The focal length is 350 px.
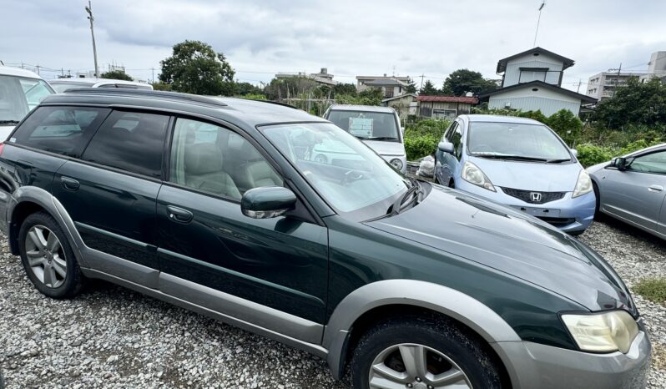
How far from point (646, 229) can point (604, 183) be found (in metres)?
1.03

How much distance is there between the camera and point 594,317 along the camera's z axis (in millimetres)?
1463

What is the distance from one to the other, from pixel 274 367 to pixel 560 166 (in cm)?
424

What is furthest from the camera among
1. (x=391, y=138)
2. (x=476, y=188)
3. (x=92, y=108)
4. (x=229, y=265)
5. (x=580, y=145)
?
(x=580, y=145)

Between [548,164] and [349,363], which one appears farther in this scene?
[548,164]

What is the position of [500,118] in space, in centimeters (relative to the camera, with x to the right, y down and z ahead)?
(268, -121, 564)

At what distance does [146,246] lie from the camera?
7.36ft

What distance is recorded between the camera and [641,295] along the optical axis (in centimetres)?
336

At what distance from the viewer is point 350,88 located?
46.9 meters

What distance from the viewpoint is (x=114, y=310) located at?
270 centimetres

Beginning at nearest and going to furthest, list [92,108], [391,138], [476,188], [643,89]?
[92,108]
[476,188]
[391,138]
[643,89]

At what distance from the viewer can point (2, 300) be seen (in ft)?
9.16

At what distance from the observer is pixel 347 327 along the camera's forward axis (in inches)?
68.4

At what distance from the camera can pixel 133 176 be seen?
2309 mm

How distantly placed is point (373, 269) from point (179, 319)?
1.76 m

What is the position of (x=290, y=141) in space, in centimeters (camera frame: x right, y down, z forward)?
(-27, -33, 223)

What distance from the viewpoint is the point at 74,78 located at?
10.7 m

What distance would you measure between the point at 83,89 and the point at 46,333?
1908 mm

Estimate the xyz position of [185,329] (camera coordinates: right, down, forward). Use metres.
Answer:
(-1.06, 0.97, 2.53)

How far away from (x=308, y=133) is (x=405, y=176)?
85cm

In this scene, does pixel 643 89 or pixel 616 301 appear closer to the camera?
pixel 616 301

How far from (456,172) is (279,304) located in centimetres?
354

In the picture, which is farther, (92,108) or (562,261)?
(92,108)
